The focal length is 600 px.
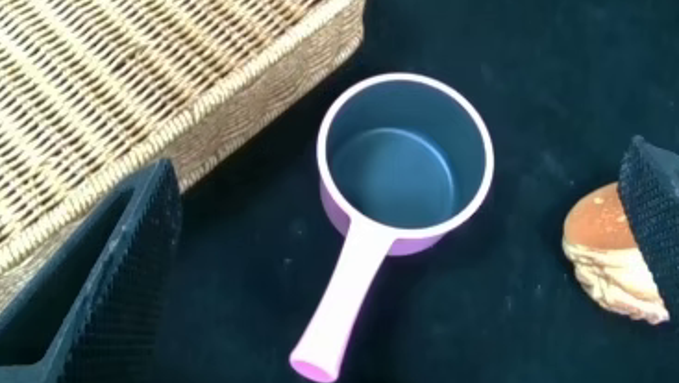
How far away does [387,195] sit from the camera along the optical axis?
1.093 ft

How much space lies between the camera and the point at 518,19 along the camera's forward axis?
38.5 cm

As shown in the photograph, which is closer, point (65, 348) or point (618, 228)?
point (65, 348)

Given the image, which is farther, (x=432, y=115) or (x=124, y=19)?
(x=124, y=19)

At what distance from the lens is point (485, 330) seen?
31.2 centimetres

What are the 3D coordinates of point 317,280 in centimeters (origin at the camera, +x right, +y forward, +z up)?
(-1.1, 31.7, -4.7)

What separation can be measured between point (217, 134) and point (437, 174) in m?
0.124

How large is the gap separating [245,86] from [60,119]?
11.4 cm

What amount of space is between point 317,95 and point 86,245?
0.268m

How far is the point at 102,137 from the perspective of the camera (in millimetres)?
326

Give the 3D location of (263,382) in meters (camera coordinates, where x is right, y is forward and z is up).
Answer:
(-0.037, 0.298, -0.095)

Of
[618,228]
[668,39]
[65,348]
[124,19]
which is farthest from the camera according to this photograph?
[668,39]

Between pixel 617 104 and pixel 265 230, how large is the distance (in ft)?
0.760

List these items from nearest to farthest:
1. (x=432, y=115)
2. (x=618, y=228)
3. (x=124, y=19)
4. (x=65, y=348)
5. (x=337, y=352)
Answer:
(x=65, y=348) → (x=337, y=352) → (x=618, y=228) → (x=432, y=115) → (x=124, y=19)

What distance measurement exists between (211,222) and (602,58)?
266 mm

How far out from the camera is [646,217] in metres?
0.109

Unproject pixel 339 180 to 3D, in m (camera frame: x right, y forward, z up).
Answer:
(0.000, 0.330, 0.006)

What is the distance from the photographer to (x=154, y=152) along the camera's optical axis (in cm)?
27.1

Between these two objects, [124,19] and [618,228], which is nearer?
[618,228]

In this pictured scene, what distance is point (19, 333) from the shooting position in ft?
0.267

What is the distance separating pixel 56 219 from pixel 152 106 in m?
0.102

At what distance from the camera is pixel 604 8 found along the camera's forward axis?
1.299 ft

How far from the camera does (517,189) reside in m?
0.342
